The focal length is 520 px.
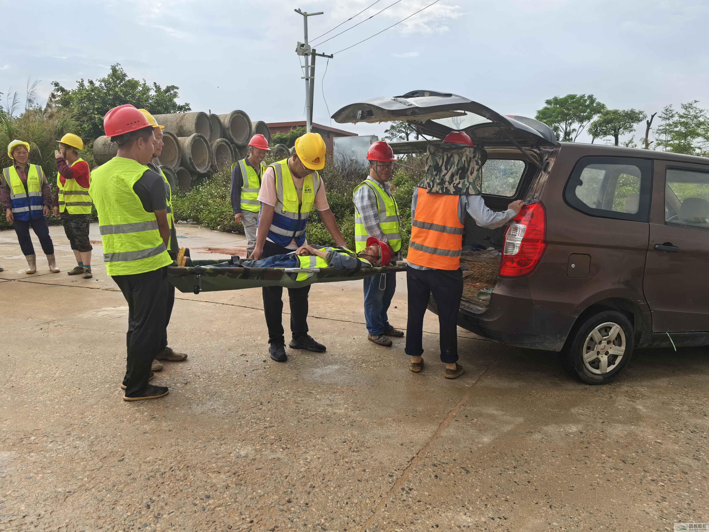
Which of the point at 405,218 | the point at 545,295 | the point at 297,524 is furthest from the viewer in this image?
the point at 405,218

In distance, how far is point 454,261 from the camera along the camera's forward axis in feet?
11.4

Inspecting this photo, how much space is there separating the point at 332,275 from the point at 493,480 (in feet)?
5.44

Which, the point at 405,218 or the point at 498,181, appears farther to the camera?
the point at 405,218

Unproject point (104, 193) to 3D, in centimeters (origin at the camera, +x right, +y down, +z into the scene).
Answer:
(-147, -42, 303)

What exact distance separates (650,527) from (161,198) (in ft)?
9.83

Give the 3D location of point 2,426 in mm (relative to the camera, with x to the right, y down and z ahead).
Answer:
(-1954, 893, 2861)

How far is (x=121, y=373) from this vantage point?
12.0ft

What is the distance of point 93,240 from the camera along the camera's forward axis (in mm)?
10398

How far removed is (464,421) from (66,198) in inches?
228

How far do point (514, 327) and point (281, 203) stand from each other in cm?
188

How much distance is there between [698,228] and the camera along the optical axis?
11.9 feet

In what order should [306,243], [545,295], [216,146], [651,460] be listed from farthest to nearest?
[216,146]
[306,243]
[545,295]
[651,460]

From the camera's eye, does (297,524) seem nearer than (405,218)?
Yes

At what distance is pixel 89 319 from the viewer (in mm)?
4898

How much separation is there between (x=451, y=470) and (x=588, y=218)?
1.84 meters

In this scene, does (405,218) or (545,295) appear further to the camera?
(405,218)

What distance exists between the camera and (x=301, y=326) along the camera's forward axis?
4285 mm

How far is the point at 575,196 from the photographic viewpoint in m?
3.33

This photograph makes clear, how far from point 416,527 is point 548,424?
4.10 feet

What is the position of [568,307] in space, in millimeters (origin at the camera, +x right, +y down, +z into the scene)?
(1375, 267, 3309)

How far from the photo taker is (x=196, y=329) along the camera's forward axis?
4.74 m

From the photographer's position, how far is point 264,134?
20484 millimetres
